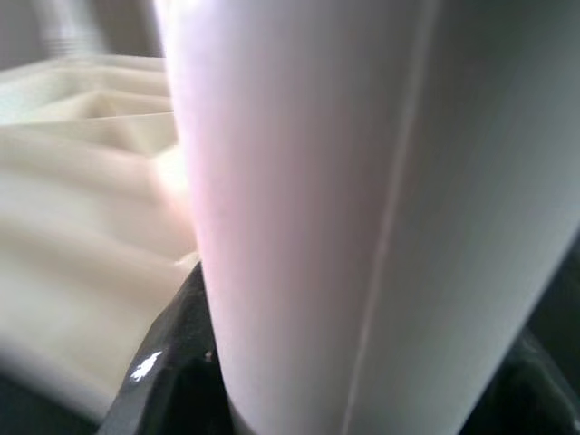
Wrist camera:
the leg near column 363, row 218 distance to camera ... 46 millimeters
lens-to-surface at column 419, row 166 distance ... 43 millimeters
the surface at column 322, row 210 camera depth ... 47 millimeters
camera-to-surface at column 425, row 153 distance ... 42 millimeters
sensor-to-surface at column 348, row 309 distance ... 54 millimeters
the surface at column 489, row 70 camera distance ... 39 millimeters
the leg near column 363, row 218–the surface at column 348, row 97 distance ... 15 millimeters
